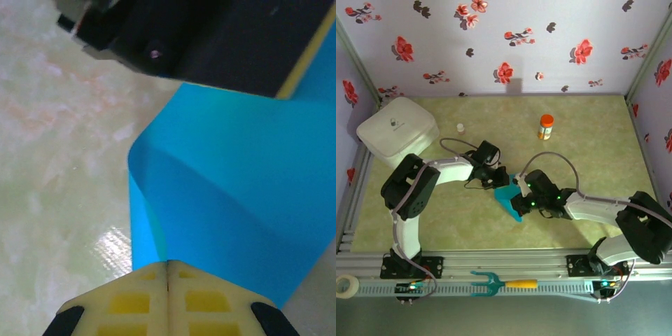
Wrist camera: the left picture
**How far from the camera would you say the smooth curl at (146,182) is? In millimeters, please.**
149 millimeters

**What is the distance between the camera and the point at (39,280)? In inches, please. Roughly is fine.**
7 inches

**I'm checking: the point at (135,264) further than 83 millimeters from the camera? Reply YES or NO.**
YES

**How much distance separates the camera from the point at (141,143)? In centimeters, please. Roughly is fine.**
16 centimeters

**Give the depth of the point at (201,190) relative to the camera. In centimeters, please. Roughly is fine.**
14 centimeters

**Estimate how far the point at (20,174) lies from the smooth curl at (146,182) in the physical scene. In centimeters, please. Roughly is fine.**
10 centimeters

